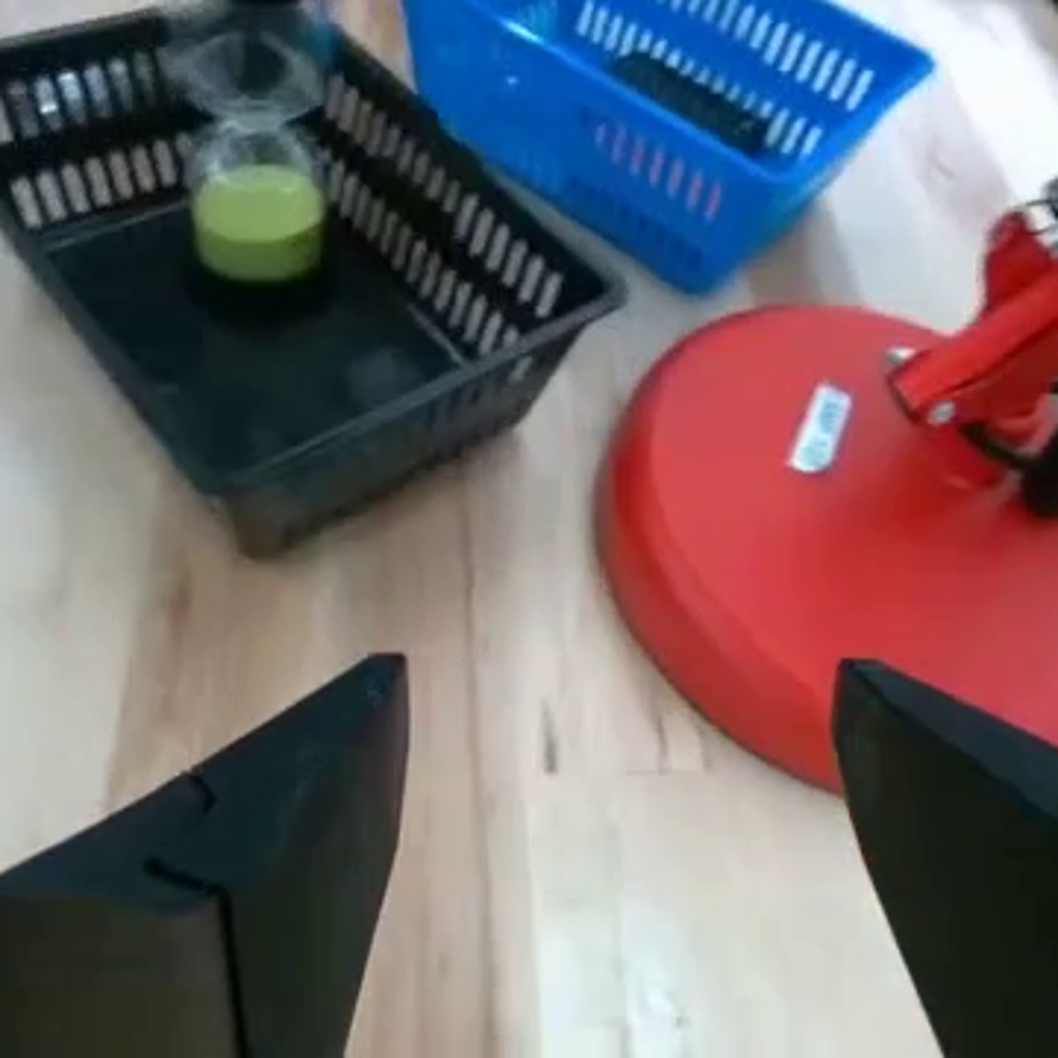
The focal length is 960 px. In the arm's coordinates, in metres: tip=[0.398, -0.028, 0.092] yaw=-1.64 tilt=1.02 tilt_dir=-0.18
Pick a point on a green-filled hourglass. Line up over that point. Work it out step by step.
Green-filled hourglass: pixel (260, 216)
Going straight down, the gripper lands at: (497, 938)
Gap right in the image: about -0.073 m
Gap up in the image: about 0.170 m
Image right, in the arm's axes = (cos(yaw), sin(yaw)) = (cos(-1.64), sin(-1.64)) = (-0.069, -0.998)
Image up, in the arm's axes = (-sin(yaw), cos(yaw)) = (0.998, -0.069)
Move = gap right * image right + gap up * image up = -0.073 * (-0.069, -0.998) + 0.170 * (0.998, -0.069) = (0.175, 0.061) m
Target = tip + move = (0.398, -0.028) + (0.175, 0.061) = (0.573, 0.033) m
Length of the move = sqrt(0.175^2 + 0.061^2) = 0.185 m
Lined up before the move (within 0.02 m)? 0.185 >= 0.02, so no
